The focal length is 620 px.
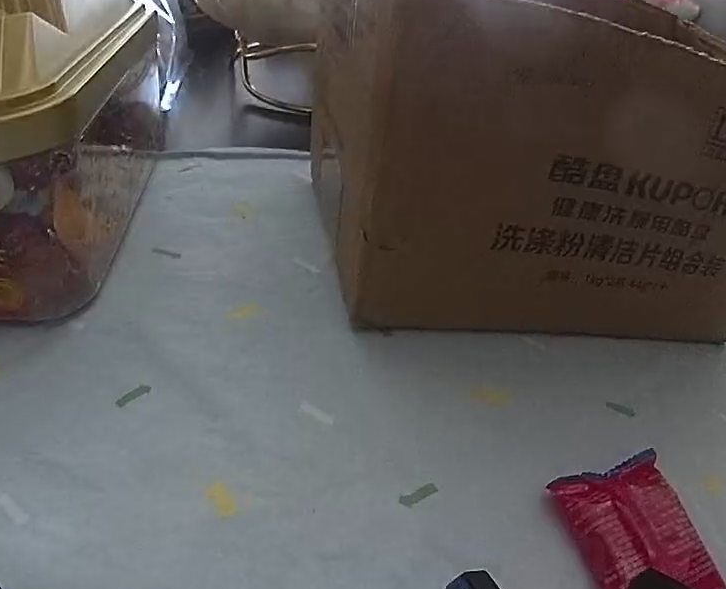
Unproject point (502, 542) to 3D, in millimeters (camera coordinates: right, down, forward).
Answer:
(50, 80, 192)

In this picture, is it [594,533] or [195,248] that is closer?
[594,533]

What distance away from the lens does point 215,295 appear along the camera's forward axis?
0.271m

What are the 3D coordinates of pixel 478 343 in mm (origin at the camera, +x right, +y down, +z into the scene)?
(52, 20, 273)

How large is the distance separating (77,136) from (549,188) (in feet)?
0.592

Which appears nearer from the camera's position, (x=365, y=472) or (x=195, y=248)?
(x=365, y=472)

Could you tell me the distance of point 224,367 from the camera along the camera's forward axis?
9.29 inches

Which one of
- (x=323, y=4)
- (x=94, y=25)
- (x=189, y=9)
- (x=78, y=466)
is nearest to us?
(x=78, y=466)

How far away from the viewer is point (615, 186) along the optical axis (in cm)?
23.6

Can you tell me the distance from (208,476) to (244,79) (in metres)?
0.407

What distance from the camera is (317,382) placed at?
23.7 cm

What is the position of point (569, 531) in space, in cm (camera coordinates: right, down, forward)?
(7.7, 7.9, 20.0)

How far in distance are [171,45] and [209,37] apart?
135mm

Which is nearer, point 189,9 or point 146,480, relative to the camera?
point 146,480

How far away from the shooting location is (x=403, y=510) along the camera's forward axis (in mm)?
196

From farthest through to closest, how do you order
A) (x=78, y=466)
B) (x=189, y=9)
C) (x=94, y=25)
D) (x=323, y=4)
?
1. (x=189, y=9)
2. (x=323, y=4)
3. (x=94, y=25)
4. (x=78, y=466)

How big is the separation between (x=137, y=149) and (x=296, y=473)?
22.1cm

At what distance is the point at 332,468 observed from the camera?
20.5 centimetres

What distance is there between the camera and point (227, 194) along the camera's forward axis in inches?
13.73

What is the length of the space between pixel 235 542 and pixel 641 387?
20.1 cm

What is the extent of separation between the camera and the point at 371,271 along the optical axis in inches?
9.70

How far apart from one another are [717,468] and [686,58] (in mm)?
170

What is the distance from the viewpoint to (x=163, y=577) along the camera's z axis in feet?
0.528
